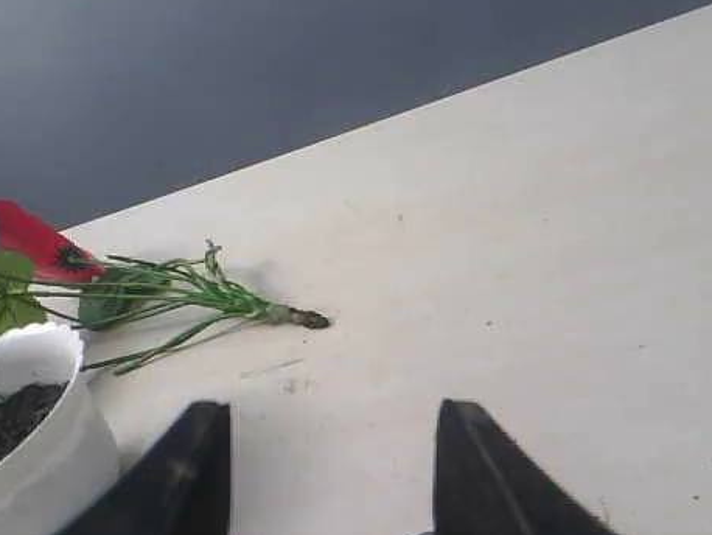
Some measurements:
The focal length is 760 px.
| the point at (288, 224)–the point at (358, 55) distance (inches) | 16.3 |
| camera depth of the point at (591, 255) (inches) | 17.2 |
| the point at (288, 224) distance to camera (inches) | 23.8 |
